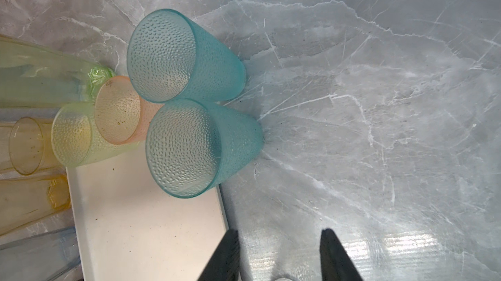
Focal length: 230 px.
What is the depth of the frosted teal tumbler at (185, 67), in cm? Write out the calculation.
Real size ≈ 6.6 cm
Opposite edges: (184, 16), (186, 97)
Size in the image = √((186 − 184)² + (97 − 16)²) = 81 px
Distance = focal length × real size / size in the image = 230 × 6.6 / 81 = 18.7 cm
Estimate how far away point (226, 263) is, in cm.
7.5
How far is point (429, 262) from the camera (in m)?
0.237
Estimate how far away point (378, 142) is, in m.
0.256
